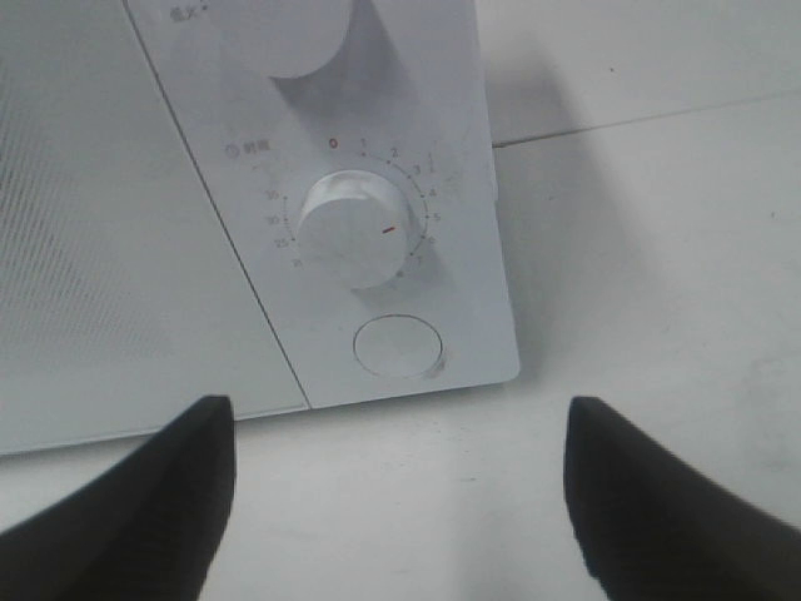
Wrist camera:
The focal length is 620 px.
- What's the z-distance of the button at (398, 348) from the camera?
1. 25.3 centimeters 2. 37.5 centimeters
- 1.
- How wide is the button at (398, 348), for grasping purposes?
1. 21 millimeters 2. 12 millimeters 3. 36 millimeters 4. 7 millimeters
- 3.
